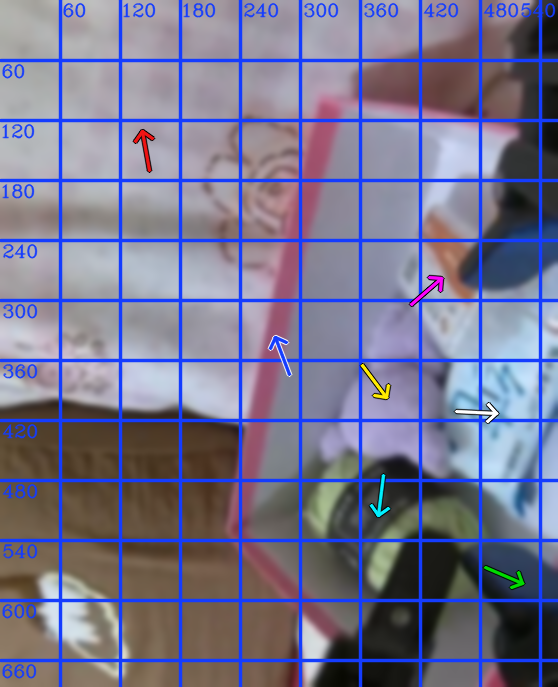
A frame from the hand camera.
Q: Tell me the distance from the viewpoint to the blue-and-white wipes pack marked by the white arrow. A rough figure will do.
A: about 31 centimeters
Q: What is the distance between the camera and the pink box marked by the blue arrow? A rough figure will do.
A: about 33 centimeters
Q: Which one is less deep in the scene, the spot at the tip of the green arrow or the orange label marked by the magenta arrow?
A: the spot at the tip of the green arrow
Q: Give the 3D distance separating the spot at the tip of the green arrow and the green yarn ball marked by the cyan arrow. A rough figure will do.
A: about 23 centimeters
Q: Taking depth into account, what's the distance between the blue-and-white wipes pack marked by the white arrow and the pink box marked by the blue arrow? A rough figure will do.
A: about 13 centimeters
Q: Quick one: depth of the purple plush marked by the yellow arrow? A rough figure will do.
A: about 34 centimeters
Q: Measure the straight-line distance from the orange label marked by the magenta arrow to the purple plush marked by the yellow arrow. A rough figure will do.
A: about 8 centimeters
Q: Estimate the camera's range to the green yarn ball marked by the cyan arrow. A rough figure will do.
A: about 32 centimeters
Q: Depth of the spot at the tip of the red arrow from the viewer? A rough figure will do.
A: about 30 centimeters
